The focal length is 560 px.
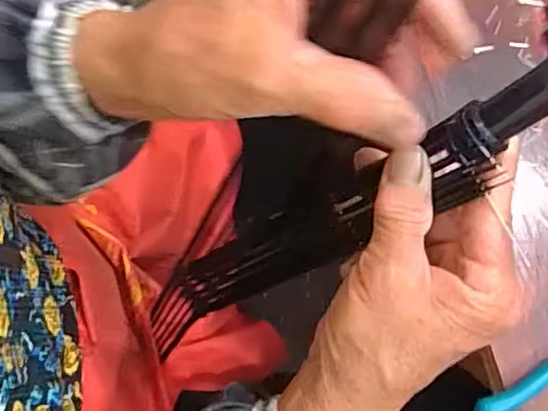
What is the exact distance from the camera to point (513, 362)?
297 mm

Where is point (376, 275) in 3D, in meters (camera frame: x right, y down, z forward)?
(0.041, 0.028, 0.226)

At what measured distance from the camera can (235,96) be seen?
199mm

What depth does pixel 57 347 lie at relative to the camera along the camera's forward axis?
0.29 meters

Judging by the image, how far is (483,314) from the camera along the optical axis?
0.23 meters

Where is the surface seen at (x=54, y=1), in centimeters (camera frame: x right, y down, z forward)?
(-9.0, -8.3, 23.4)

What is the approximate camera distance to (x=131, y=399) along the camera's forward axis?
1.235ft

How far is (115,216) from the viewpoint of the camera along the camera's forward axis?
0.51m

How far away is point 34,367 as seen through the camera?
0.27 meters

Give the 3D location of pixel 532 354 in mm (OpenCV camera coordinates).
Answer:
(138, 80, 298)

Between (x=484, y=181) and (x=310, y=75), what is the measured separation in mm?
89

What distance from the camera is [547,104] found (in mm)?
209

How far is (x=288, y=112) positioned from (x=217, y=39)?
1.39 inches

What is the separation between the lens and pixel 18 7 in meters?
0.23

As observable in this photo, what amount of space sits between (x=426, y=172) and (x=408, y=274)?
1.78 inches
